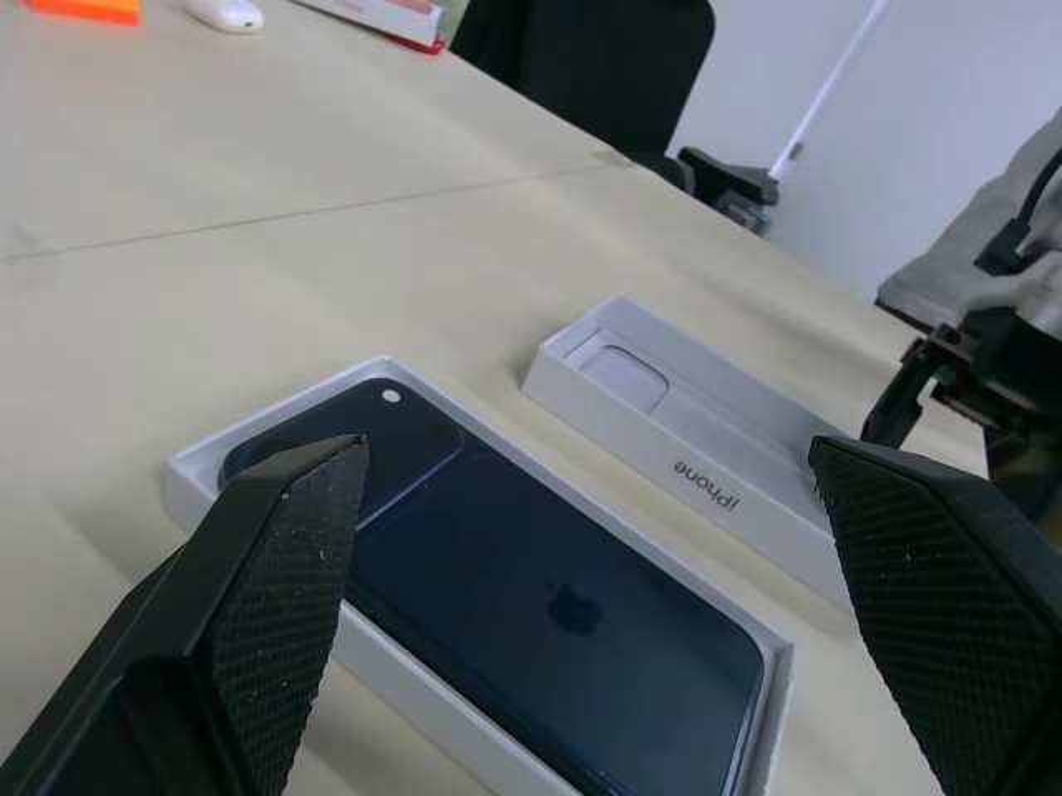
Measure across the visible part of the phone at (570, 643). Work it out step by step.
True span: about 15.5 cm
Opposite edges: (274, 429), (740, 767)
Span in pixels = sqrt((740 - 274)^2 + (767 - 429)^2) = 576 px
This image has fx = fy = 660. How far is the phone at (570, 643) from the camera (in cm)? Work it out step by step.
Distance = focal length * true span / span in pixels = 660 * 15.5 / 576 = 17.8 cm
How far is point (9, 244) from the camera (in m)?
0.225
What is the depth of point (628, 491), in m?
0.264
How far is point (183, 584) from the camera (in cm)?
6.2
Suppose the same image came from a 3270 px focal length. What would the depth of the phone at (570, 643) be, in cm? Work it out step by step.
Distance = focal length * true span / span in pixels = 3270 * 15.5 / 576 = 88.0 cm
